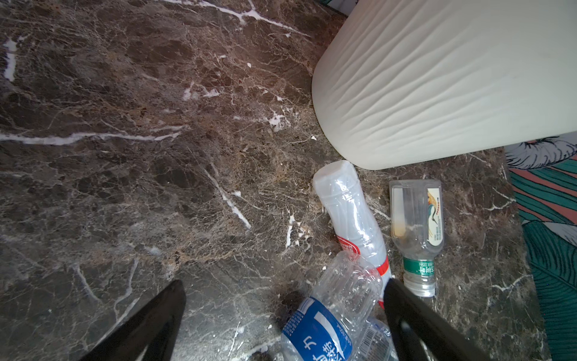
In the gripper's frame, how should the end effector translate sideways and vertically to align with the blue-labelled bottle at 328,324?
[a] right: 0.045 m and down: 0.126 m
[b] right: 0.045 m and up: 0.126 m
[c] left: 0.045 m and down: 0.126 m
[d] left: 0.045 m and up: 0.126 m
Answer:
a
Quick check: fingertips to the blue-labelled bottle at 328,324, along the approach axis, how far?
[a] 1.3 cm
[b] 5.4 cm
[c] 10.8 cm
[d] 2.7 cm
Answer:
b
